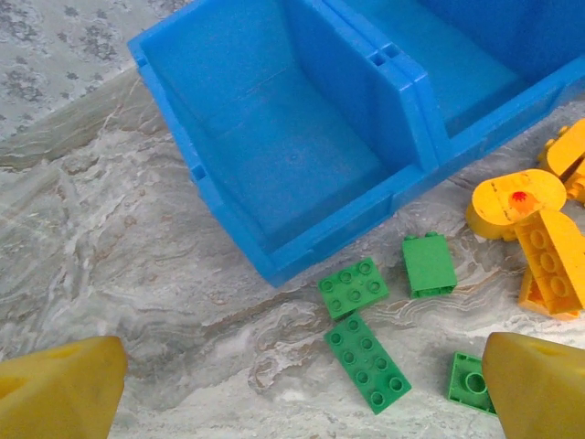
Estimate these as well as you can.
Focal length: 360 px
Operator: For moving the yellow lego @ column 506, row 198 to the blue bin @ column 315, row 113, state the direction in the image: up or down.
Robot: up
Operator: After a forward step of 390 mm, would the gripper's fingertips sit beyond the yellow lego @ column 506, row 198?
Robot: Yes
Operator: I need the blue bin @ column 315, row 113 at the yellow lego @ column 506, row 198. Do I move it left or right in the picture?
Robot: right
